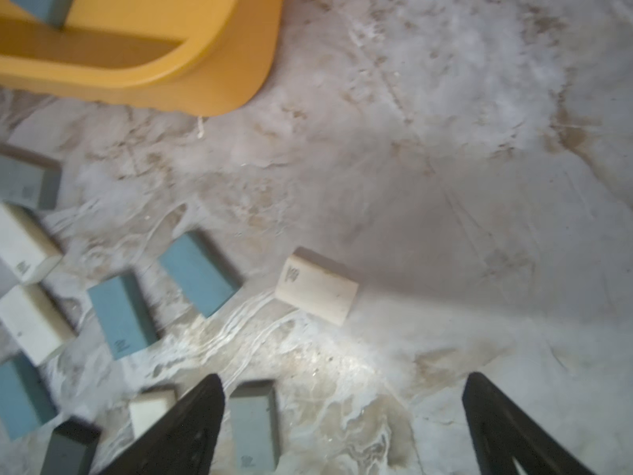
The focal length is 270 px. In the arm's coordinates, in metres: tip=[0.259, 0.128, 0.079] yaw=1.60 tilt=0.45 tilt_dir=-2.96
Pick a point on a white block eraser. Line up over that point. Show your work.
White block eraser: pixel (317, 291)
Spot straight below the gripper: (355, 324)
Error right in the image ≈ -0.021 m
Error up in the image ≈ 0.022 m
Image right, in the arm's axes = (cos(yaw), sin(yaw)) = (cos(1.60), sin(1.60)) = (-0.029, 1.000)
Image up, in the arm's axes = (-sin(yaw), cos(yaw)) = (-1.000, -0.029)
Move = error right × image right + error up × image up = -0.021 × (-0.029, 1.000) + 0.022 × (-1.000, -0.029) = (-0.021, -0.022) m
Target = tip + move = (0.259, 0.128) + (-0.021, -0.022) = (0.238, 0.106) m
Length of the move = √((-0.021)² + (-0.022)²) = 0.030 m
Lined up to begin with (within 0.02 m)? 0.030 ≥ 0.02, so no
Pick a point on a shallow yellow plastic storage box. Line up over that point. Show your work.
Shallow yellow plastic storage box: pixel (162, 71)
Spot straight below the gripper: (355, 324)
Error right in the image ≈ -0.065 m
Error up in the image ≈ 0.104 m
Image right, in the arm's axes = (cos(yaw), sin(yaw)) = (cos(1.60), sin(1.60)) = (-0.029, 1.000)
Image up, in the arm's axes = (-sin(yaw), cos(yaw)) = (-1.000, -0.029)
Move = error right × image right + error up × image up = -0.065 × (-0.029, 1.000) + 0.104 × (-1.000, -0.029) = (-0.102, -0.068) m
Target = tip + move = (0.259, 0.128) + (-0.102, -0.068) = (0.157, 0.060) m
Length of the move = √((-0.102)² + (-0.068)²) = 0.123 m
Lined up to begin with (within 0.02 m)? 0.123 ≥ 0.02, so no
